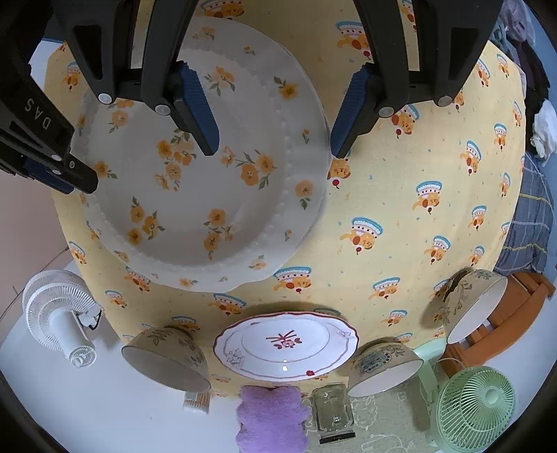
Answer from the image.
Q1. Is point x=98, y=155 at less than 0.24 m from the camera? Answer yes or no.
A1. Yes

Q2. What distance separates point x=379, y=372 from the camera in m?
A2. Point x=379, y=372 lies at roughly 0.195 m from the camera.

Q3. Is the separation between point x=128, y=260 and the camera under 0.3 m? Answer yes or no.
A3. Yes

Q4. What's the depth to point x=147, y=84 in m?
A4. Looking through the camera, point x=147, y=84 is about 0.057 m away.

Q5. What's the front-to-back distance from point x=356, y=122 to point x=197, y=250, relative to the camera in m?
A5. Seen from the camera, point x=197, y=250 lies further off than point x=356, y=122 by about 0.076 m.

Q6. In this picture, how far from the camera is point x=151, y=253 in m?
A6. Point x=151, y=253 sits 0.154 m from the camera.

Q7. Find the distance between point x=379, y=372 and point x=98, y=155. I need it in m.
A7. Point x=379, y=372 and point x=98, y=155 are 0.388 m apart.

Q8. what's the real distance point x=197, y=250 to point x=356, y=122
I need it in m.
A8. As the crow flies, point x=197, y=250 to point x=356, y=122 is 0.143 m.

